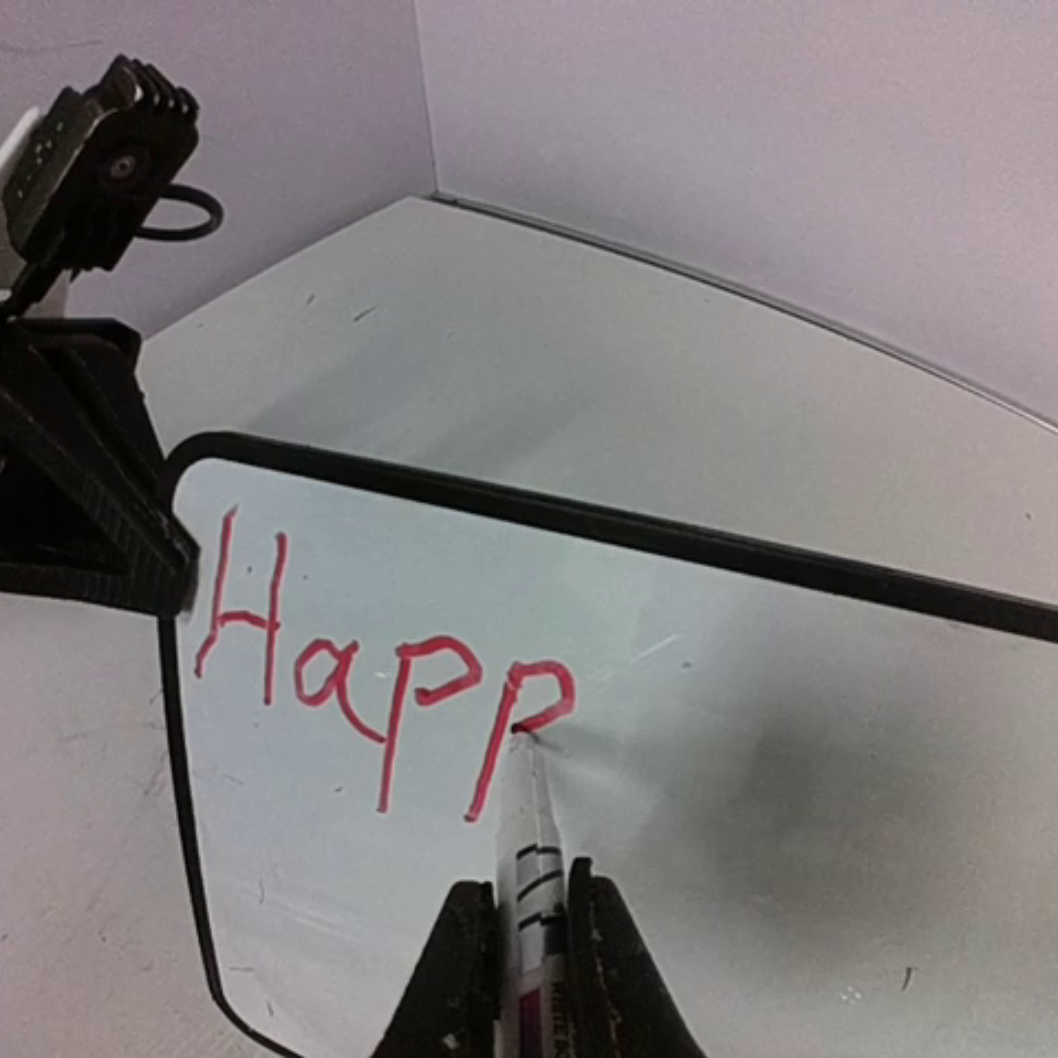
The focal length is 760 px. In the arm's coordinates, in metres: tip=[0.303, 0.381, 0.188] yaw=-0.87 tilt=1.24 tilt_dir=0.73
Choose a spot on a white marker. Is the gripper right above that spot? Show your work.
White marker: at (532, 882)
Spot straight below the gripper: (570, 1047)
Offset right in the picture ≈ -0.001 m
Offset up in the picture ≈ 0.003 m
Picture right, in the arm's axes = (cos(yaw), sin(yaw)) = (cos(-0.87), sin(-0.87)) = (0.645, -0.764)
Picture up, in the arm's axes = (-sin(yaw), cos(yaw)) = (0.764, 0.645)
Move = offset right × picture right + offset up × picture up = -0.001 × (0.645, -0.764) + 0.003 × (0.764, 0.645) = (0.002, 0.003) m
New position = tip + move = (0.303, 0.381) + (0.002, 0.003) = (0.305, 0.384) m
Distance to move = √(0.002² + 0.003²) = 0.004 m
Lined up (within 0.02 m)? 0.004 < 0.02, so yes
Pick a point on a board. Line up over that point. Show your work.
Board: at (900, 814)
Spot straight below the gripper: (570, 1047)
Offset right in the picture ≈ 0.064 m
Offset up in the picture ≈ 0.019 m
Picture right, in the arm's axes = (cos(yaw), sin(yaw)) = (cos(-0.87), sin(-0.87)) = (0.645, -0.764)
Picture up, in the arm's axes = (-sin(yaw), cos(yaw)) = (0.764, 0.645)
Move = offset right × picture right + offset up × picture up = 0.064 × (0.645, -0.764) + 0.019 × (0.764, 0.645) = (0.056, -0.037) m
New position = tip + move = (0.303, 0.381) + (0.056, -0.037) = (0.359, 0.344) m
Distance to move = √(0.056² + (-0.037)²) = 0.067 m
Already lined up (within 0.02 m)? 0.067 ≥ 0.02, so no
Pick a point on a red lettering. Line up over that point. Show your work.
Red lettering: at (267, 622)
Spot straight below the gripper: (570, 1047)
Offset right in the picture ≈ -0.061 m
Offset up in the picture ≈ 0.070 m
Picture right, in the arm's axes = (cos(yaw), sin(yaw)) = (cos(-0.87), sin(-0.87)) = (0.645, -0.764)
Picture up, in the arm's axes = (-sin(yaw), cos(yaw)) = (0.764, 0.645)
Move = offset right × picture right + offset up × picture up = -0.061 × (0.645, -0.764) + 0.070 × (0.764, 0.645) = (0.014, 0.092) m
New position = tip + move = (0.303, 0.381) + (0.014, 0.092) = (0.317, 0.473) m
Distance to move = √(0.014² + 0.092²) = 0.093 m
Already lined up (within 0.02 m)? 0.093 ≥ 0.02, so no
